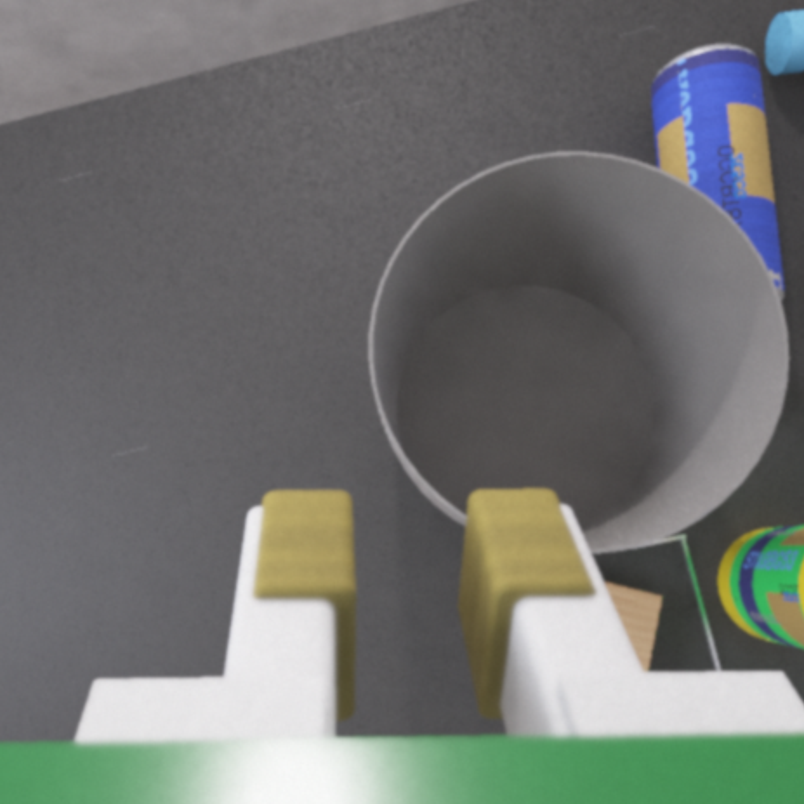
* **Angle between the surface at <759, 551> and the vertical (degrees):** 0 deg
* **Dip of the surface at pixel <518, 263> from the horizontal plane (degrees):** 84 deg
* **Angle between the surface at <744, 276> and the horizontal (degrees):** 89 deg
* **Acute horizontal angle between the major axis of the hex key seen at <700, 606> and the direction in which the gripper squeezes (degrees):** 79 deg
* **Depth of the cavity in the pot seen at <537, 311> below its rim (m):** 0.131 metres
